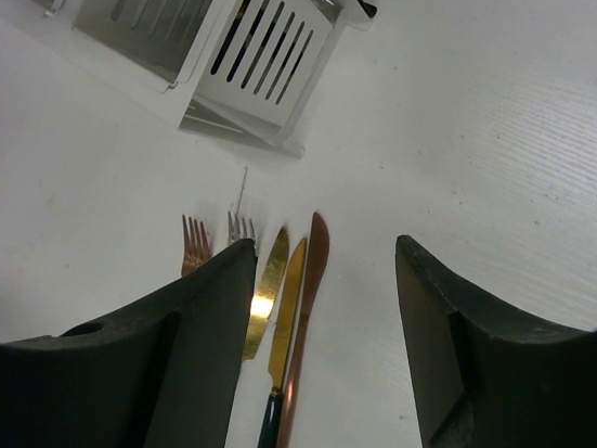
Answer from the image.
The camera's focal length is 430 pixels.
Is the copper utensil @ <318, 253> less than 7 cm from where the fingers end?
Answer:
no
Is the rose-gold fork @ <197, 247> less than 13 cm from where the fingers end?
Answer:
no
